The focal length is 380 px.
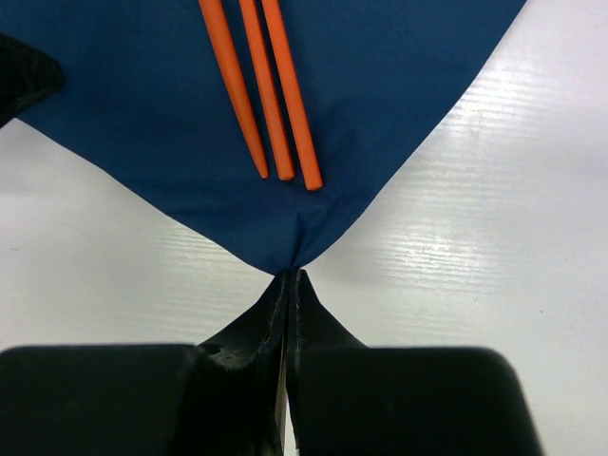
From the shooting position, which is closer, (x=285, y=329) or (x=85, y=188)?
(x=285, y=329)

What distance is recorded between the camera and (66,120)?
6.81 inches

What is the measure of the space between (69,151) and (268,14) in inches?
4.62

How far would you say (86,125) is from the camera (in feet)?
0.569

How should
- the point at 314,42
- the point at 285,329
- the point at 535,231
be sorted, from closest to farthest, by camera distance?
the point at 285,329
the point at 314,42
the point at 535,231

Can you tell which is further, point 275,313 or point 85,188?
point 85,188

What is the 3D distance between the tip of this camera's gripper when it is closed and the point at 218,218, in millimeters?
52

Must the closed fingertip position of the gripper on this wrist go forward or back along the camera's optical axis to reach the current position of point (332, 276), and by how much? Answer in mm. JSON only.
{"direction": "forward", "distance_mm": 43}

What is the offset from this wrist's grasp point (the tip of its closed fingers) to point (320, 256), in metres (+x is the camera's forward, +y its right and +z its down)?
(0.041, 0.013, -0.006)

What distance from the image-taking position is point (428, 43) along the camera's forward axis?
15.5 cm

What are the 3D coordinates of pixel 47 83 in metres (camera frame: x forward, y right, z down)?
(0.158, -0.110, -0.063)

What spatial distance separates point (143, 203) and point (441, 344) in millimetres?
171

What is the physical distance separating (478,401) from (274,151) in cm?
14.6

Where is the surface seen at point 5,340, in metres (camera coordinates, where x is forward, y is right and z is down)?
(0.216, -0.175, 0.064)

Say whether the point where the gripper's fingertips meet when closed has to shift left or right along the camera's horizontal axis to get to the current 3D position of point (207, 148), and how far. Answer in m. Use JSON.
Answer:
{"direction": "left", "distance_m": 0.040}

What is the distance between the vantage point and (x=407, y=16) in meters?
0.153

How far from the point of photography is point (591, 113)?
0.162 meters

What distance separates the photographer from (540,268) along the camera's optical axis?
0.183 meters

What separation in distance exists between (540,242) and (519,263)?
0.014 m

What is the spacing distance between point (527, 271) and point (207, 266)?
161mm

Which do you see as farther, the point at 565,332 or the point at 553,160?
the point at 565,332

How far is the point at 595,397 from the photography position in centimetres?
20.1

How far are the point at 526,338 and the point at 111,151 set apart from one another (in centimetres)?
22.8

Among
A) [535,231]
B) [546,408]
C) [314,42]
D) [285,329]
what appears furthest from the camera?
[546,408]

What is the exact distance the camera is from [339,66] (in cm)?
15.8

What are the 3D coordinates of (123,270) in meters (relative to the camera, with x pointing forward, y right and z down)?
(0.200, -0.098, 0.021)

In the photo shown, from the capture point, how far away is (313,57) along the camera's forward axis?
0.519 ft
